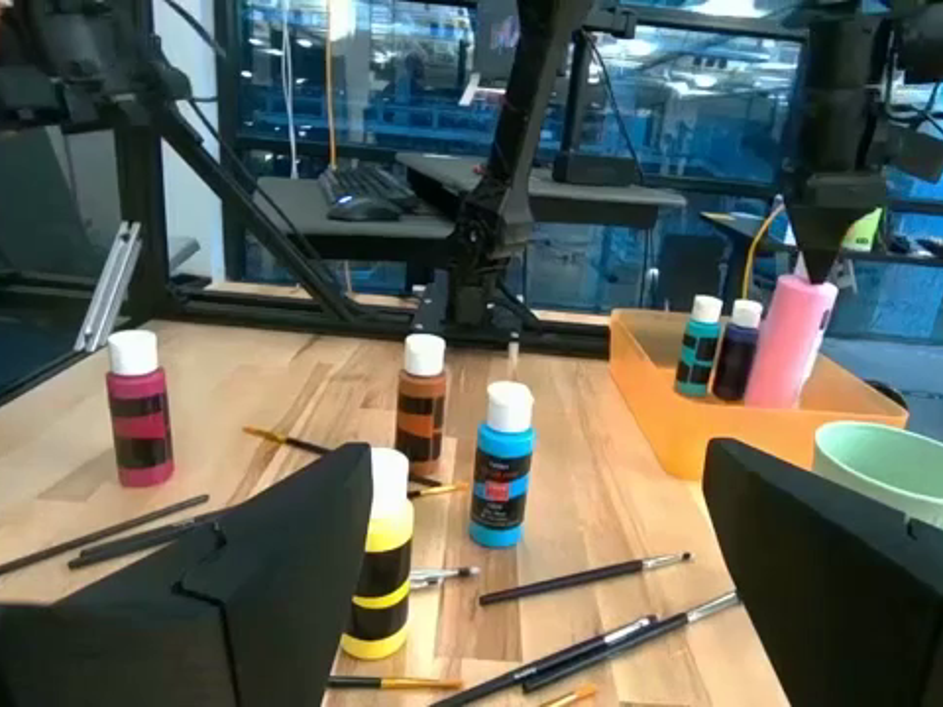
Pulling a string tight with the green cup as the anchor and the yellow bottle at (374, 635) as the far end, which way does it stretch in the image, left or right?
left
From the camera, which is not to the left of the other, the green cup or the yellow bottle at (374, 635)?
the green cup
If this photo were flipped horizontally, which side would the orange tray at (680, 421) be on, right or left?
left
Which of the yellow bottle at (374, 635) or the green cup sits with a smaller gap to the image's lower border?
the yellow bottle
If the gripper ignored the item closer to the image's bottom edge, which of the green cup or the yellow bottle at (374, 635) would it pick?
the green cup
